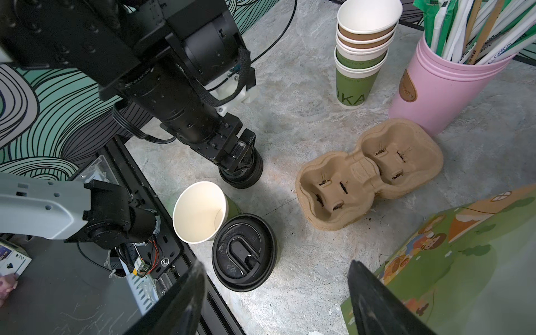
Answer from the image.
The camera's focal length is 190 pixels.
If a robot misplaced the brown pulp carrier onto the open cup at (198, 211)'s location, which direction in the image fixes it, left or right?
right
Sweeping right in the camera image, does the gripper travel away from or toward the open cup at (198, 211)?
away from
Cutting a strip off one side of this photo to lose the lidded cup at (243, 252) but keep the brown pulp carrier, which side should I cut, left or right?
left
